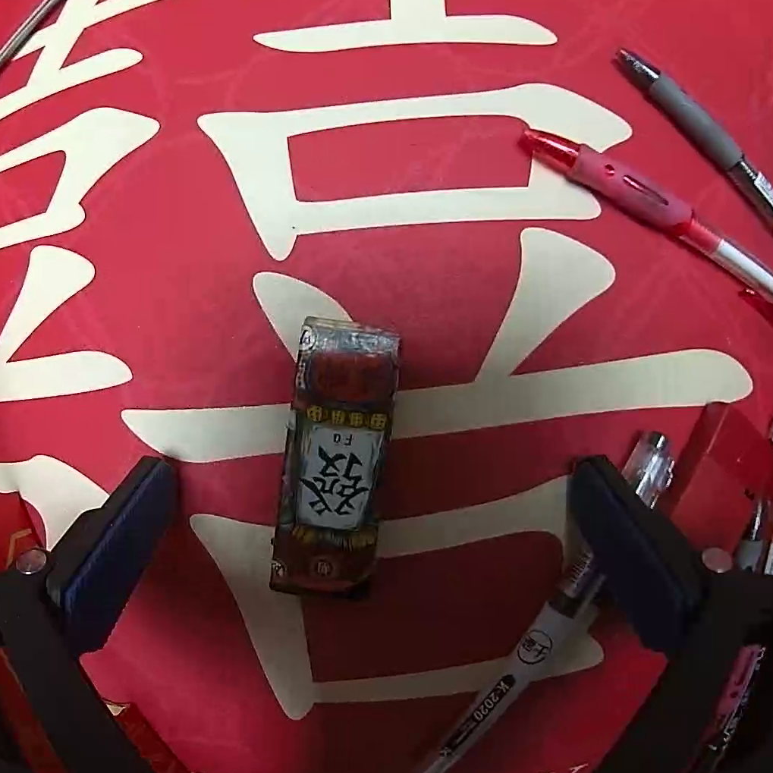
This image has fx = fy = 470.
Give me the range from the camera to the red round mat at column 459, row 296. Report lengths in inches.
4.6 inches.
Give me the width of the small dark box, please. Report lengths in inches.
0.9 inches.
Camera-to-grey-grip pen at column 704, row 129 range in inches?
4.6 inches.
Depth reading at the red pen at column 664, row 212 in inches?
4.4 inches.
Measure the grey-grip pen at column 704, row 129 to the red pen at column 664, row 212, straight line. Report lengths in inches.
1.7 inches.
